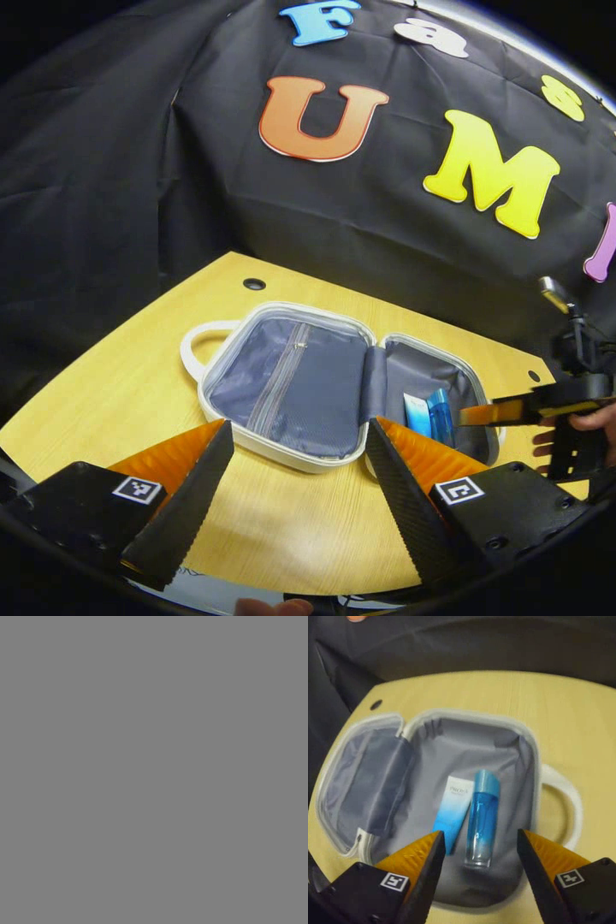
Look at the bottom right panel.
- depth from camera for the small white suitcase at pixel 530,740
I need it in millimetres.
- It's roughly 236 millimetres from the lens.
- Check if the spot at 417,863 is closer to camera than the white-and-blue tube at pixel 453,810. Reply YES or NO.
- YES.
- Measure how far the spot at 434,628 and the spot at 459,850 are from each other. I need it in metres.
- Estimated: 0.614 metres.
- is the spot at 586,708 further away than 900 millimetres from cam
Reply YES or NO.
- NO.
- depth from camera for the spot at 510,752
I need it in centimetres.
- Somewhere near 30.9 centimetres.
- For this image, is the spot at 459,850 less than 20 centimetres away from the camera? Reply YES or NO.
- NO.
